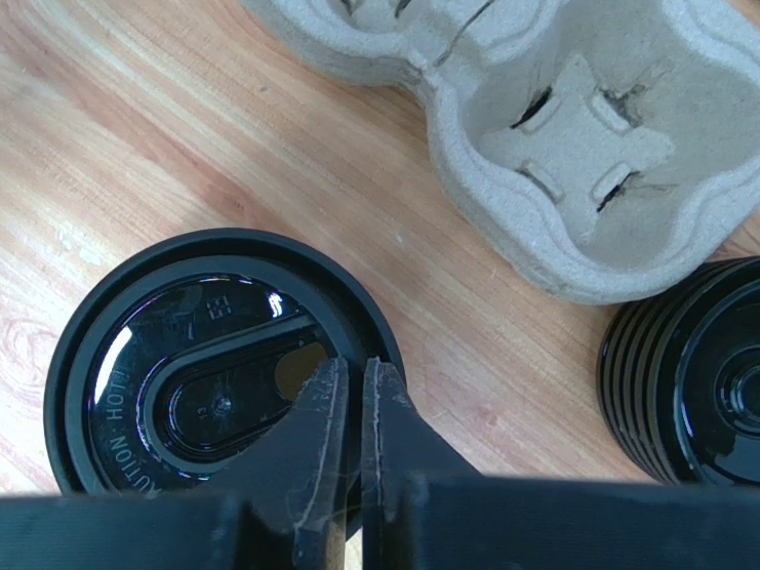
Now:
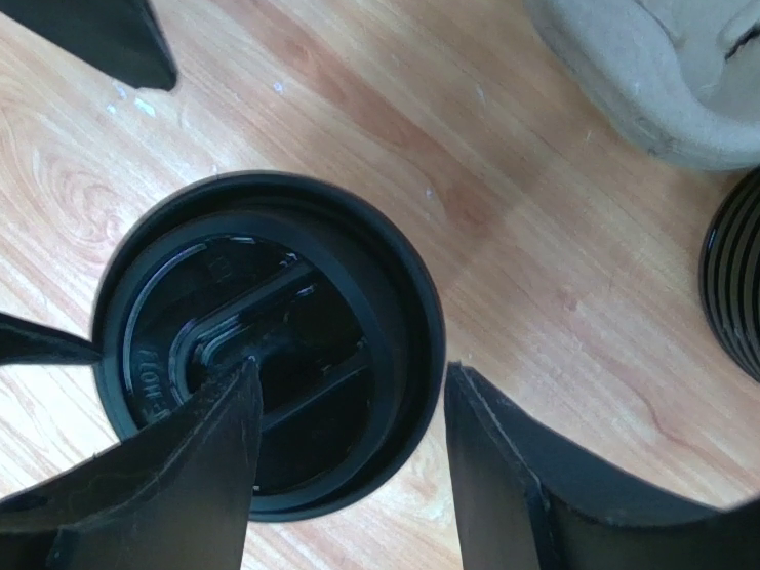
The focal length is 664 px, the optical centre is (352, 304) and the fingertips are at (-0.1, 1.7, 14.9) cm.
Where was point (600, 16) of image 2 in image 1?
[499, 189]
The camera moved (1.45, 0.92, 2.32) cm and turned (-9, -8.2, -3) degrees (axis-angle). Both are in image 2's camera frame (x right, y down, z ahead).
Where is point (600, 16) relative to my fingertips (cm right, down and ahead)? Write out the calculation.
Same point in image 1: (499, 189)
Lens distortion: small
Without the rotation = (499, 189) rotated by (9, 8.2, 3) degrees = (621, 81)
Parallax in y = 81 − 16 = 65 px
Pixels from centre = 81 − 304 = -223 px
Depth = (focal length × move down − pixels from centre × move ahead) / parallax = (664 × 0.92 − (-223) × 2.32) / 65 = (610.88 − (-517.36)) / 65 = 1128.24 / 65 = 17.4 cm
Right of the camera = (x − centre x) × depth / focal length = (600 − 352) × 17.4 / 664 = 6.5 cm
Down from the camera = (y − centre y) × depth / focal length = (16 − 304) × 17.4 / 664 = -7.5 cm
Offset = (right, down, depth) − fingertips = (6.5, -7.5, 17.4) − (-0.1, 1.7, 14.9) = (6.6, -9.2, 2.5) cm
Between the fingers? no
